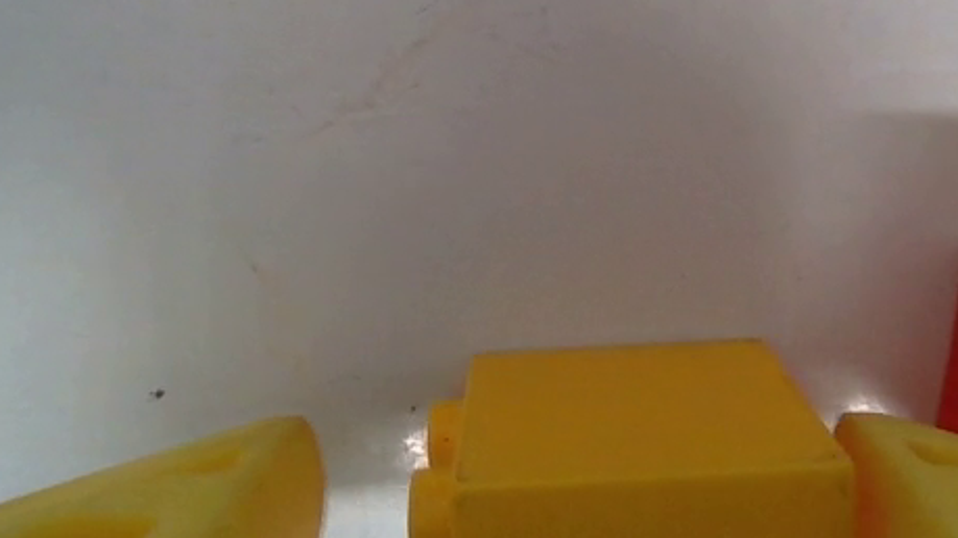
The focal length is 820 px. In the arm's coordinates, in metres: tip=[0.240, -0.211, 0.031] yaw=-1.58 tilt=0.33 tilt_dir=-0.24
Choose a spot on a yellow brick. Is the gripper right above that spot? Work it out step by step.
Yellow brick: pixel (641, 488)
Spot straight below the gripper: (572, 458)
Offset right in the image ≈ 0.005 m
Offset up in the image ≈ 0.006 m, after correcting for the viewing angle (in raw pixels, the point is below the landing spot)
Image right, in the arm's axes = (cos(yaw), sin(yaw)) = (cos(-1.58), sin(-1.58)) = (-0.009, -1.000)
Image up, in the arm's axes = (-sin(yaw), cos(yaw)) = (1.000, -0.009)
Move = offset right · image right + offset up · image up = 0.005 · (-0.009, -1.000) + 0.006 · (1.000, -0.009) = (0.006, -0.005) m
Target = tip + move = (0.240, -0.211) + (0.006, -0.005) = (0.246, -0.216) m
Length of the move = √(0.006² + (-0.005)²) = 0.008 m
Lined up (within 0.02 m)? 0.008 < 0.02, so yes
